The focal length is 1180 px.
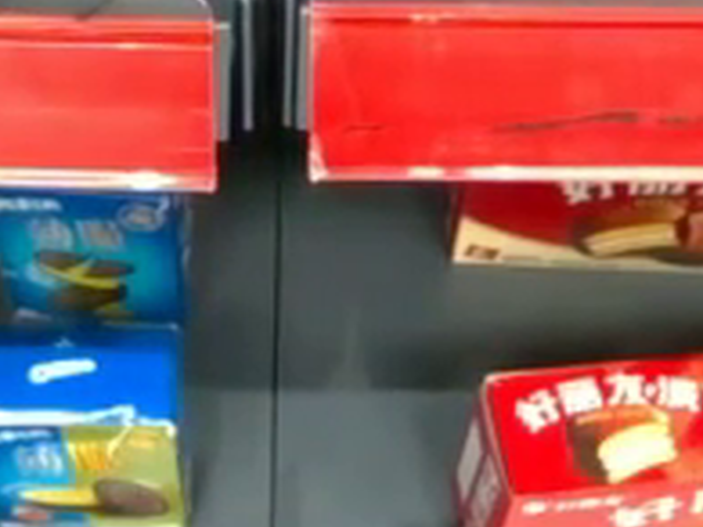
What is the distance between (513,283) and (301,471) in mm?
162

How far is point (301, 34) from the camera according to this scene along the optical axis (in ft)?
0.81

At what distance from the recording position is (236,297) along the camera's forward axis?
0.67 m

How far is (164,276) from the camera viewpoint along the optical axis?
59.8 centimetres

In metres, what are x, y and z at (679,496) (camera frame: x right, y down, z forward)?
(0.137, 0.096, 0.523)

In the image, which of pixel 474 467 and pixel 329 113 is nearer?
pixel 329 113

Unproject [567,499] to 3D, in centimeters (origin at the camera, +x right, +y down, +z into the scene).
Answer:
(8.9, 9.6, 51.3)

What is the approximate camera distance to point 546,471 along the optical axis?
1.685ft

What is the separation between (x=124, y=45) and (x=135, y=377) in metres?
0.27

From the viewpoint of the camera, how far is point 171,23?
0.25 meters

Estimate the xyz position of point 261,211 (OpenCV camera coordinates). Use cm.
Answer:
(-5.4, -3.2, 69.6)

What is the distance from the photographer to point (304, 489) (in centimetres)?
61.8

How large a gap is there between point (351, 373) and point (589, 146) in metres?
0.40

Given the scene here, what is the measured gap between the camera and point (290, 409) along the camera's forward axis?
63.8 cm

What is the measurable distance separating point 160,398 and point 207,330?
16.4 cm

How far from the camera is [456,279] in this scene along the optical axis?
680 mm

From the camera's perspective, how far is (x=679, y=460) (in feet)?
1.70

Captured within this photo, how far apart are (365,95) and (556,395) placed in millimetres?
301

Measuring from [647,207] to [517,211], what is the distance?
6.8 centimetres
